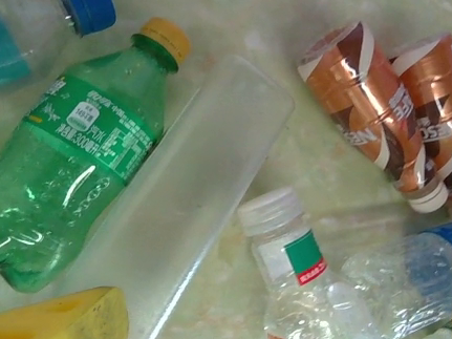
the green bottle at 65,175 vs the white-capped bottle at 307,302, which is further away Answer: the white-capped bottle
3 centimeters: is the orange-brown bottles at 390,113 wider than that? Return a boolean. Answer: true
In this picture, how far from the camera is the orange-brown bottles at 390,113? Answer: 29.0 centimeters
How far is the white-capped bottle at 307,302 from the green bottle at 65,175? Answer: 15.4 centimeters
